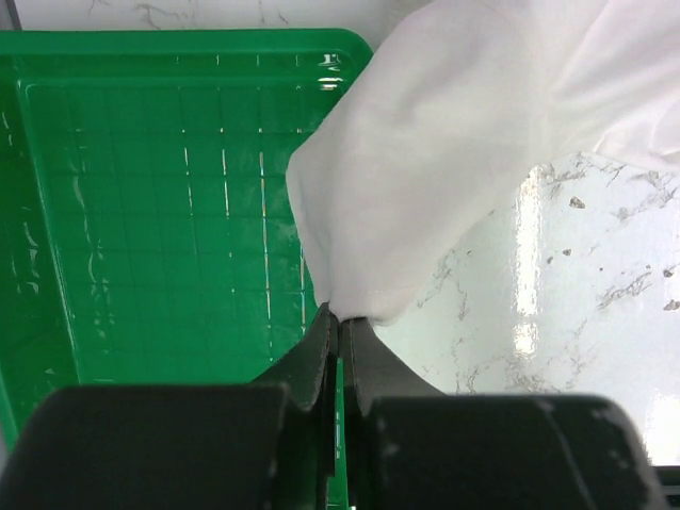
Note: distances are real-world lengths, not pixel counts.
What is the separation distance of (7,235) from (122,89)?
0.391ft

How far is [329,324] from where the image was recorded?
117mm

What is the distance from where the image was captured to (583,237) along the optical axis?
276 mm

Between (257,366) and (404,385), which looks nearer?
(404,385)

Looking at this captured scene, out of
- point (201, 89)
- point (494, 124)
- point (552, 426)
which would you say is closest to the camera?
point (552, 426)

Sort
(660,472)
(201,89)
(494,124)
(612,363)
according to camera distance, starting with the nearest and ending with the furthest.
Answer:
(494,124)
(201,89)
(612,363)
(660,472)

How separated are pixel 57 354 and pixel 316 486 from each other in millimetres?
328

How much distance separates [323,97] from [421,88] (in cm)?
10.1

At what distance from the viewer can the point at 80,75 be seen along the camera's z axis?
0.862ft

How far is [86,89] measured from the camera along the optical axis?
27.1 cm

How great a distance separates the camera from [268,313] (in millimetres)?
308

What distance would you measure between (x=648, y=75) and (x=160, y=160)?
29.9 cm

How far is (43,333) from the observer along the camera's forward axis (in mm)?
301

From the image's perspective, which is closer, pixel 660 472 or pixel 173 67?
pixel 173 67

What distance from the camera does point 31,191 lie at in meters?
0.286

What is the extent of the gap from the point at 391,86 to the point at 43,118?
0.802 ft

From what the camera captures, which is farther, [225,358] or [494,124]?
[225,358]

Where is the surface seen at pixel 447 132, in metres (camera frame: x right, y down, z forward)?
(0.047, -0.054, 0.183)

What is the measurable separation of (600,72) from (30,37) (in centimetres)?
29.9

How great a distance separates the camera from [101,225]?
0.980 ft

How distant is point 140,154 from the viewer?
0.282 meters

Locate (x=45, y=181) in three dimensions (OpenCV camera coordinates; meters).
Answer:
(-0.206, -0.051, 0.292)

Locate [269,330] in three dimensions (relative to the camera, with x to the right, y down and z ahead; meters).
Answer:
(-0.053, 0.056, 0.312)
